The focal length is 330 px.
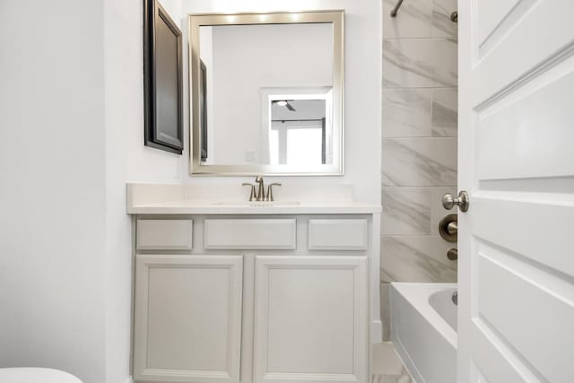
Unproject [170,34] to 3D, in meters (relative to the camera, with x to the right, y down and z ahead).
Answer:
(-0.65, -0.87, 1.82)

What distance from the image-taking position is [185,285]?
4.67 ft

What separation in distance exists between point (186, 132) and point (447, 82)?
5.28 feet

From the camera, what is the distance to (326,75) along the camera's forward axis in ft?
6.51

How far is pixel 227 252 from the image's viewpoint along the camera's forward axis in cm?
144

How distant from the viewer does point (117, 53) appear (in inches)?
52.0

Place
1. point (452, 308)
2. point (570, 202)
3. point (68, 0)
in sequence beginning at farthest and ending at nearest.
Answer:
point (452, 308) > point (68, 0) > point (570, 202)

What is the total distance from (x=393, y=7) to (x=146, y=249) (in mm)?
1896

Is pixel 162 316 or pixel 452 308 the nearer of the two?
pixel 162 316

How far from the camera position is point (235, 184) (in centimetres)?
204

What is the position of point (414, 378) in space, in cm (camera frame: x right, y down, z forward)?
(62, 91, 158)

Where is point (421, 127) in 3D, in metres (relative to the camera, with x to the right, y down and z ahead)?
(0.80, -0.38, 1.94)

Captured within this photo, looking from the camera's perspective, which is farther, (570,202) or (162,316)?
(162,316)

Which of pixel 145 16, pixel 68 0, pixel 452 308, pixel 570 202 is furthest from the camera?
pixel 452 308

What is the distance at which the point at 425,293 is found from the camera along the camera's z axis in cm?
184

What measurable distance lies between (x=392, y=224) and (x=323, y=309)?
816 millimetres

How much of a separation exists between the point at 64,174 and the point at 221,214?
0.62 meters

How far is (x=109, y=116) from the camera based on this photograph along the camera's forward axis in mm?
1271

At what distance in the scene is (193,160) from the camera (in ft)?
6.70

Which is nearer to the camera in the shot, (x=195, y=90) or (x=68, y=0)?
(x=68, y=0)

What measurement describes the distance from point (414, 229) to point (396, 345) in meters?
0.68

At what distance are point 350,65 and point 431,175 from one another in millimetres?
827

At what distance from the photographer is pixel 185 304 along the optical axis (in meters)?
1.42
